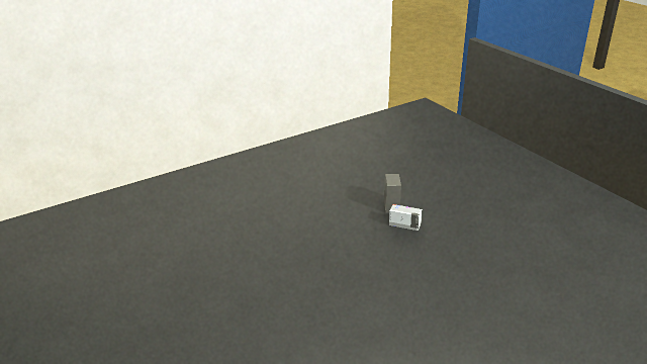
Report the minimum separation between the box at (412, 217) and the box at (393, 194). 2.0 cm
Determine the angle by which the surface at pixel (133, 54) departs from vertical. 0°
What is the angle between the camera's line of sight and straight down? 59°
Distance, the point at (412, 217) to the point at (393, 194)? 6.1 cm
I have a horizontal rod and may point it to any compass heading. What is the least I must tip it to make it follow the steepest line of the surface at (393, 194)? 90°
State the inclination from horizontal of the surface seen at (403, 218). 89°
